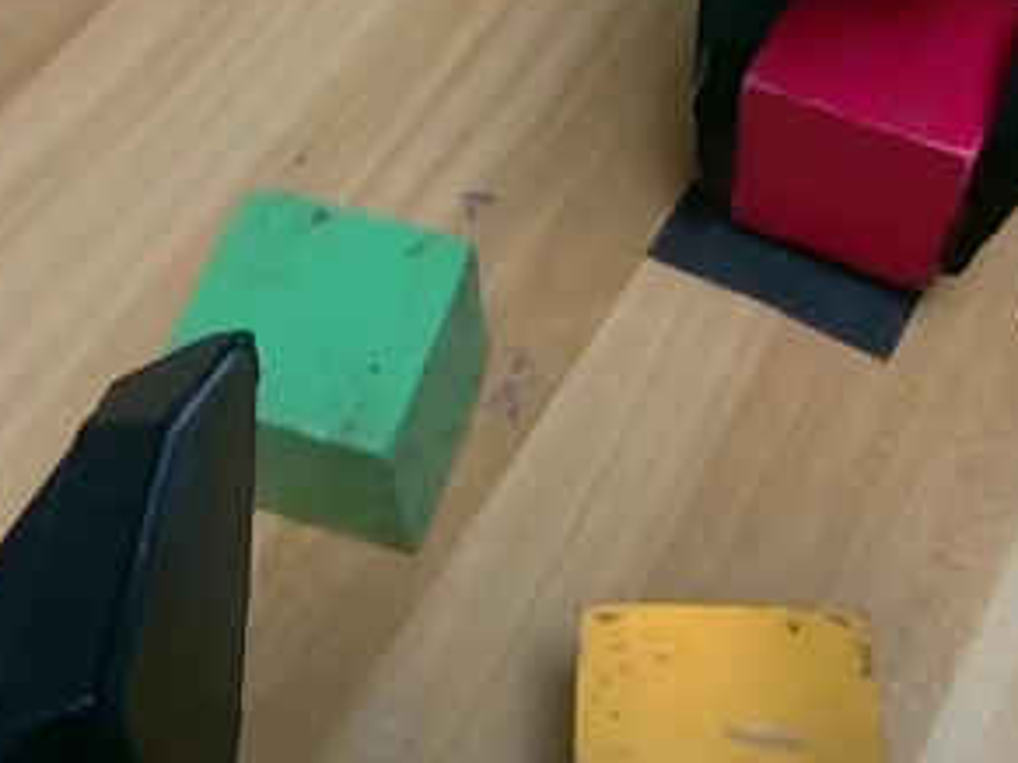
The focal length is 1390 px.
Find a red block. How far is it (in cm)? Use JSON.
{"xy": [872, 110], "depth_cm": 23.3}
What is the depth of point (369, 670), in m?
0.224
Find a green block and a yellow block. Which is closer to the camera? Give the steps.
Green block: at (337, 369), depth ≈ 21.1 cm
Yellow block: at (729, 740), depth ≈ 17.9 cm
Comparison: 17.9 < 21.1
Answer: yellow block
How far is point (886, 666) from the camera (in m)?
0.221
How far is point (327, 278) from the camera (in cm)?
22.0
